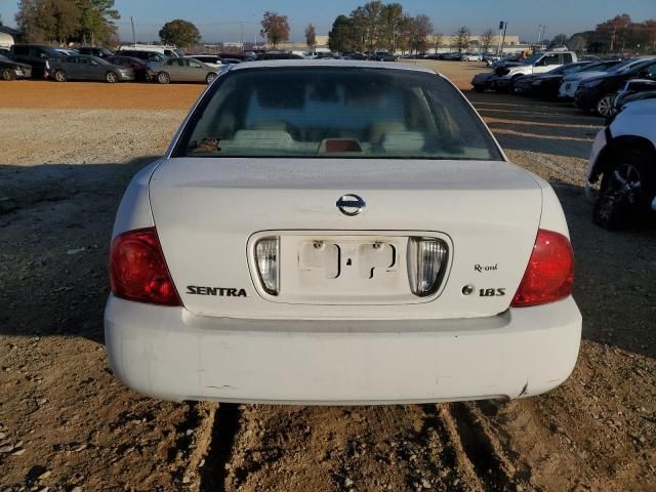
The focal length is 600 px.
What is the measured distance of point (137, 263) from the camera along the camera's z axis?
220cm

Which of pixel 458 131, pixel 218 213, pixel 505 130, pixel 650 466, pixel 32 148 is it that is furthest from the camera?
pixel 505 130

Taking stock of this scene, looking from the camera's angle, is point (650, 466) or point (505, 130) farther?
point (505, 130)

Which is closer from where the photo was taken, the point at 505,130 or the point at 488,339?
the point at 488,339

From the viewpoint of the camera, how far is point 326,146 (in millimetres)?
2758

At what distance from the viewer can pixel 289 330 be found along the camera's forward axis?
7.04 ft

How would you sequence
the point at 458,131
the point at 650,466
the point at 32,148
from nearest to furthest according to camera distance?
the point at 650,466 < the point at 458,131 < the point at 32,148

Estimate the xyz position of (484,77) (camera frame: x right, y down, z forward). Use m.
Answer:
(7.70, -8.31, 29.45)

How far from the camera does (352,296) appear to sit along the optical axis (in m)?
2.18

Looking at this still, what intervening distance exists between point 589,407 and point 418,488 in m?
1.11

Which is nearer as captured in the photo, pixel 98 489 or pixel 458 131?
pixel 98 489

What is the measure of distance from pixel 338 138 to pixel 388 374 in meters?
1.21

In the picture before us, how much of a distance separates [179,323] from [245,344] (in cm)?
26

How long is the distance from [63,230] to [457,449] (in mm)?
4339

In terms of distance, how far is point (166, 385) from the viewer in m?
2.21

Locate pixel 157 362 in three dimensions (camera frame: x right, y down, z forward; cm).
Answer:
(-62, 42, 218)

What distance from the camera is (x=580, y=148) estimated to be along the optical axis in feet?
37.3

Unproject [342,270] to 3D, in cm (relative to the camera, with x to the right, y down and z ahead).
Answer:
(5, 9, 216)

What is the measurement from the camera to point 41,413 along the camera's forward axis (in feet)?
9.29

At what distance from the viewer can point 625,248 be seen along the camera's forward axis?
530 cm

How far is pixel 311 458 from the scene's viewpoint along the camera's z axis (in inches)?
100

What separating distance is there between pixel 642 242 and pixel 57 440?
5.06m

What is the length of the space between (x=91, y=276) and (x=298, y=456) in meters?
2.60
